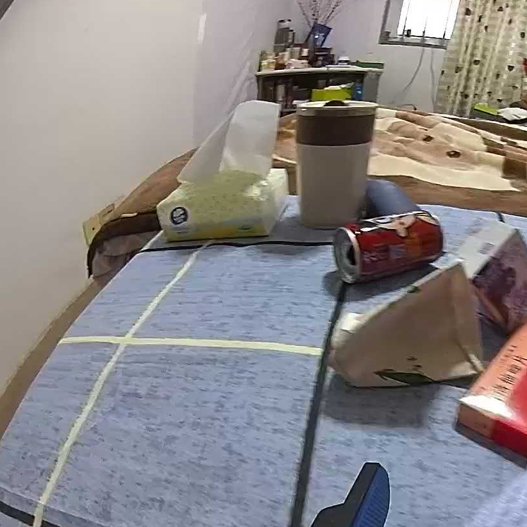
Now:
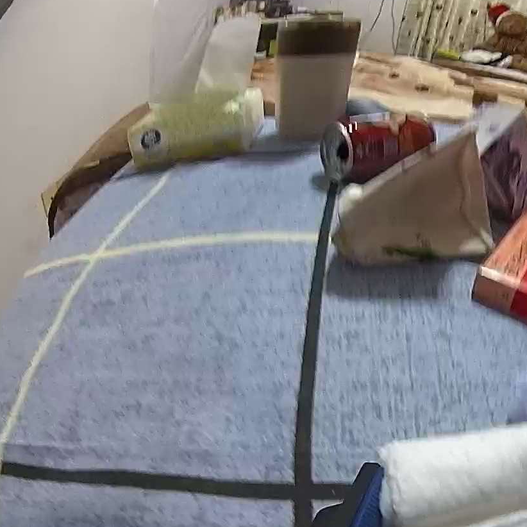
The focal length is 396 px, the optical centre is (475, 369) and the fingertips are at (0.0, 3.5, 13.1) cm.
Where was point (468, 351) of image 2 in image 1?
[440, 483]
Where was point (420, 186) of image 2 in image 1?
[411, 314]
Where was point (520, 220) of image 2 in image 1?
[513, 338]
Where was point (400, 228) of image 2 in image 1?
[393, 353]
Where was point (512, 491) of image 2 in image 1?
out of view
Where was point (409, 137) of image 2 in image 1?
[417, 240]
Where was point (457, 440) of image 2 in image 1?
out of view
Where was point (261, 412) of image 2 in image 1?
[260, 524]
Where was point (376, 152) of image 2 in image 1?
[384, 257]
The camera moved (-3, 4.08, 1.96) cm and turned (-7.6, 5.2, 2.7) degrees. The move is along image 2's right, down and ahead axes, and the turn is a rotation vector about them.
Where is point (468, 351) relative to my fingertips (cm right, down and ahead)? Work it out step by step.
Match in image 1: (440, 483)
Lens distortion: small
Without the rotation = (440, 483) rotated by (7.6, -5.2, -2.7) degrees = (409, 431)
Disparity in y = 431 − 351 = 80 px
Pixels from centre = 431 − 369 = 62 px
Depth = (focal length × move down − pixels from centre × move ahead) / disparity = (396 × 4.08 − 62 × 1.96) / 80 = (1615.68 − 121.52) / 80 = 1494.16 / 80 = 18.7 cm
Right of the camera = (x − centre x) × depth / focal length = (468 − 475) × 18.7 / 396 = -0.3 cm
Down from the camera = (y − centre y) × depth / focal length = (351 − 369) × 18.7 / 396 = -0.8 cm
Offset = (right, down, depth) − fingertips = (-0.3, -0.8, 18.7) − (0.0, 3.5, 13.1) = (-0.3, -4.3, 5.6) cm
Would closing now pinch that exact spot? no
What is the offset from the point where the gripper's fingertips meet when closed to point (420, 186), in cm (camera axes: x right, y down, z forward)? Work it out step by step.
Match in image 1: (411, 314)
Lens distortion: too large to triangulate
Depth by eye ≈ 19.0 cm
Right of the camera ≈ -2.9 cm
Down from the camera ≈ -9.6 cm
Offset = (right, down, depth) − fingertips = (-2.9, -9.6, 19.0) − (0.0, 3.5, 13.1) = (-2.9, -13.1, 5.9) cm
Would closing now pinch that exact spot? no
